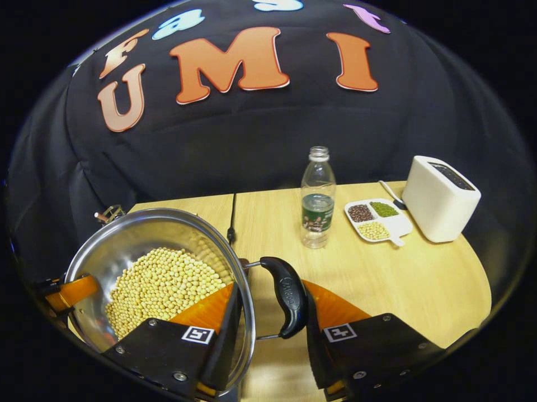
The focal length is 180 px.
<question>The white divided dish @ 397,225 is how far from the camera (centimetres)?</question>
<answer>33.5 centimetres</answer>
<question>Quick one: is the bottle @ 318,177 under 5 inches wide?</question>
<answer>yes</answer>
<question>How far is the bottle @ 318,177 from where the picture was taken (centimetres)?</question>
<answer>25.0 centimetres</answer>
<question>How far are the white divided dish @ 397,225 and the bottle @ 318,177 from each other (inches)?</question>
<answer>10.6 inches</answer>
